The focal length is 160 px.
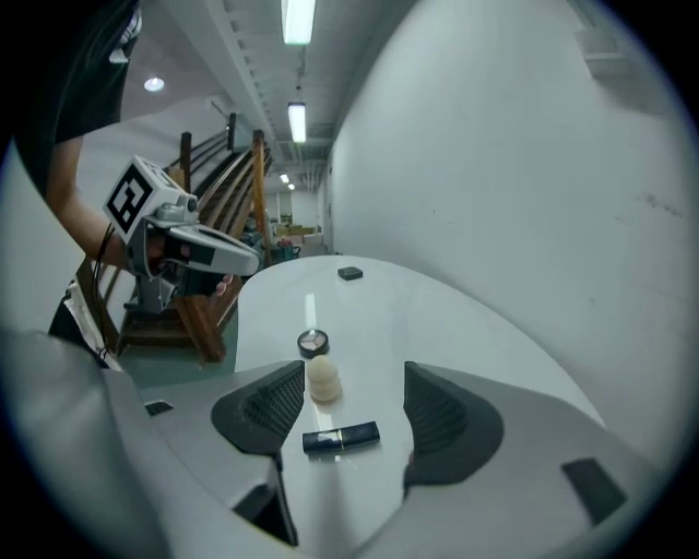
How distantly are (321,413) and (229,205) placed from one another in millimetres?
2166

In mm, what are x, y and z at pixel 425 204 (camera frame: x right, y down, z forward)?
(272, -303, 582)

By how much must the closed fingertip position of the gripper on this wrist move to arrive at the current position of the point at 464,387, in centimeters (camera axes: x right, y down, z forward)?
(5.5, -0.7, -4.9)

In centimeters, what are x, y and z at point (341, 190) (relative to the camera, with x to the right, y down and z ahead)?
(-19.6, -129.4, 214.8)

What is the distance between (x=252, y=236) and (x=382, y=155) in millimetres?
1949

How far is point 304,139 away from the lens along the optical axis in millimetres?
2287

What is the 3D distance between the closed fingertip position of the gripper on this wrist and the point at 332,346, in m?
0.169

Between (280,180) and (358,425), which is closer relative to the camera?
(358,425)

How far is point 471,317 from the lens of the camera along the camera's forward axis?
0.321 m

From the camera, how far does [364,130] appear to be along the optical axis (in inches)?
42.96

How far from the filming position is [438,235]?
0.534m

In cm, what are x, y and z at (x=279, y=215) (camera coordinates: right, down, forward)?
(-192.6, -169.4, 381.0)

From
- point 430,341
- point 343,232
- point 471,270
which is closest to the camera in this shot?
point 430,341

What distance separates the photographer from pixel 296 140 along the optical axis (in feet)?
7.521

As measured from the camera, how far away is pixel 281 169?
344.3 cm

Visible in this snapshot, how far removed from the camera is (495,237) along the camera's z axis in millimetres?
332

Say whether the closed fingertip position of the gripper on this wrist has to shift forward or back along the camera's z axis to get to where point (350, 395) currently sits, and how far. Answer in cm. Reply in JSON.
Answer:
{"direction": "forward", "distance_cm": 7.8}

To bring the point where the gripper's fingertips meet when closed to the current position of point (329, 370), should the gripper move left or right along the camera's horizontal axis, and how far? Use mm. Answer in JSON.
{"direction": "left", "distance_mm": 21}

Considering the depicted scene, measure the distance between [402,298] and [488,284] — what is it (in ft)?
0.771

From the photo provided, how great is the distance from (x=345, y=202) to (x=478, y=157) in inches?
70.93

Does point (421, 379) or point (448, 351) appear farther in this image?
point (448, 351)

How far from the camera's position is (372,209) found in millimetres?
1108

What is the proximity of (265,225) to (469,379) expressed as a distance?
10.333 feet

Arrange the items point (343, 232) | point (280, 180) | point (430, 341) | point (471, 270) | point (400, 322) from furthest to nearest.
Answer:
point (280, 180) → point (343, 232) → point (471, 270) → point (400, 322) → point (430, 341)

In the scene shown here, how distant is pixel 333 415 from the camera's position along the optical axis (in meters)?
0.160

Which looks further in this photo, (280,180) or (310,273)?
(280,180)

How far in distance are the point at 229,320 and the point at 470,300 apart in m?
1.939
